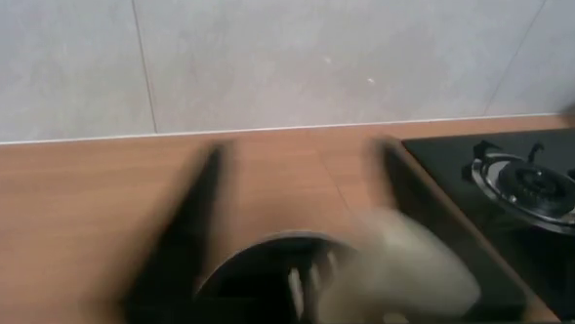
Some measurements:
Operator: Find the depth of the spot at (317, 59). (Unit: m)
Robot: 0.606 meters
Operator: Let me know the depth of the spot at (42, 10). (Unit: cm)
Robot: 46.1 centimeters
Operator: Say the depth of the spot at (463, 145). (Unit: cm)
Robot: 60.6 centimeters
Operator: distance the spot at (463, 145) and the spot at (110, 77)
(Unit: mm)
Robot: 659 millimeters
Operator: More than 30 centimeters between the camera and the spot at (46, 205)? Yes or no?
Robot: yes
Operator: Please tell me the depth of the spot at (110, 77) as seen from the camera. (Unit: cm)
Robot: 54.6 centimeters
